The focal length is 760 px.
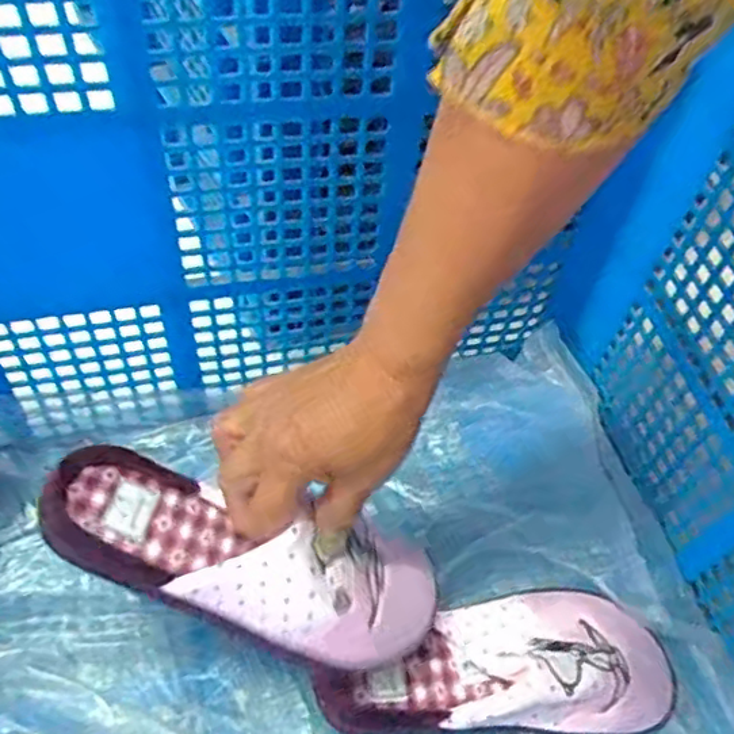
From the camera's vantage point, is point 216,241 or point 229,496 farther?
point 216,241

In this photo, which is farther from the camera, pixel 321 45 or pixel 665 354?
pixel 665 354

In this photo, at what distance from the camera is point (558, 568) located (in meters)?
0.563

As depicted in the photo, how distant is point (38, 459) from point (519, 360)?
409mm

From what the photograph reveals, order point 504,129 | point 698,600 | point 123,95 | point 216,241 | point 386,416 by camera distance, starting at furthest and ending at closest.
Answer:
point 698,600
point 216,241
point 123,95
point 386,416
point 504,129

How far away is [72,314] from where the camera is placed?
0.530m

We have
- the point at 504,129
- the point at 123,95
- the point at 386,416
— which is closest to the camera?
the point at 504,129

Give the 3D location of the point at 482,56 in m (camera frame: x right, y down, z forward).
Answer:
(0.045, -0.121, 0.295)

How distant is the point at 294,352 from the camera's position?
0.617 meters

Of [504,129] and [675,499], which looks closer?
[504,129]

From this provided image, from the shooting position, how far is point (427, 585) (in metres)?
0.485

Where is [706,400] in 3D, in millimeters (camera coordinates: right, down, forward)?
(235, 23, 524)

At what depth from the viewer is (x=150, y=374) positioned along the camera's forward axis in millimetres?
592

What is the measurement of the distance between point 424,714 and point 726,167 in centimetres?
39.7

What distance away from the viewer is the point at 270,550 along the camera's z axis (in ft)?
1.332

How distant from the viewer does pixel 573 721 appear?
49.1 centimetres

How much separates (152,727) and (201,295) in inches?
11.57

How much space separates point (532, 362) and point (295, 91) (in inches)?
13.25

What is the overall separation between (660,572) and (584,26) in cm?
45.5

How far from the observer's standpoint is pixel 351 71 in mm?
434

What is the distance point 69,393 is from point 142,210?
0.585 ft

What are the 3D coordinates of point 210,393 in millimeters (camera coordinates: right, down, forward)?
(-128, 22, 620)

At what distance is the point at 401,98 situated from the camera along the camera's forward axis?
45.5 cm
